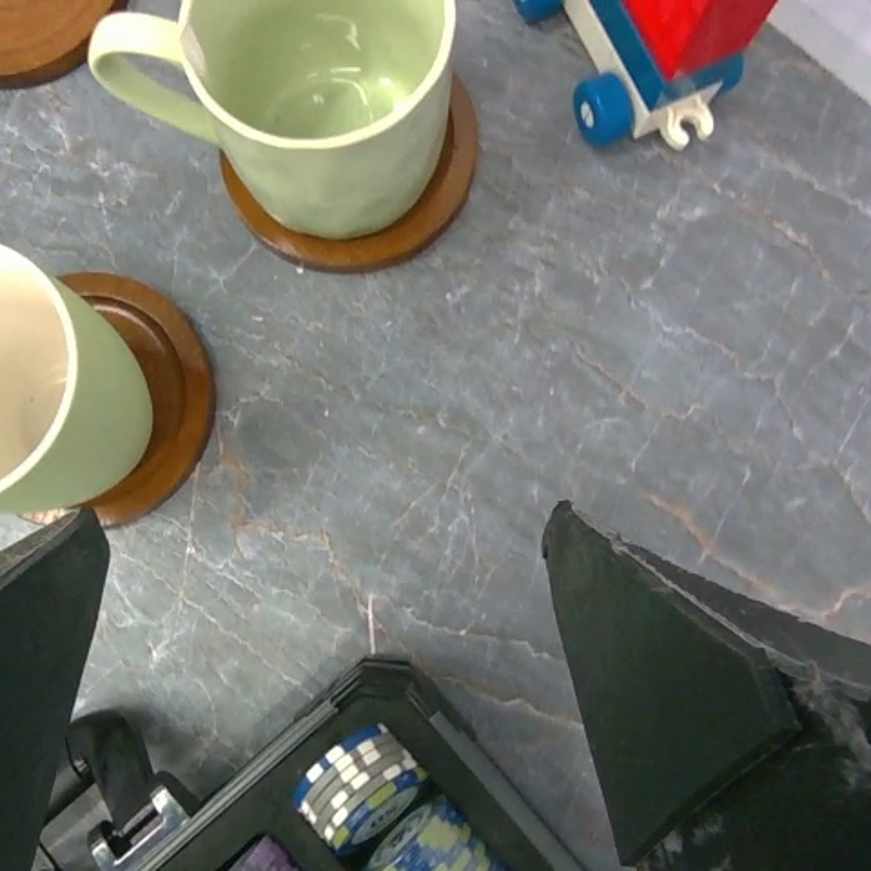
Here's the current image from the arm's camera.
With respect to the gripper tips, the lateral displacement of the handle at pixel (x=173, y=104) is 5.9 centimetres left.
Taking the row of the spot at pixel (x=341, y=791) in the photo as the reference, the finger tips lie above it.
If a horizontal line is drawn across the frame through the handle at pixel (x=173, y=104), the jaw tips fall below it.
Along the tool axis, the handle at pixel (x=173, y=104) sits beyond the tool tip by 20.7 centimetres.
